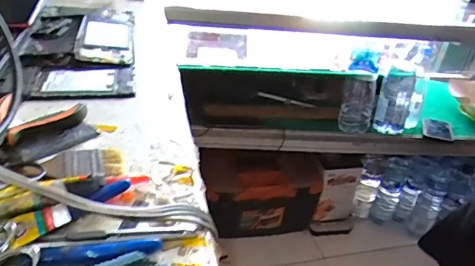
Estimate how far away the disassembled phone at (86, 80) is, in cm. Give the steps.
Edges: (24, 83), (135, 83)
True size parallel to the image plane ≈ 13.7 cm
Size in the image = 135 - 24 = 111 px
Focal length ≈ 420 px
Distance = focal length × true size / size in the image = 420 × 13.7 / 111 = 51.8 cm
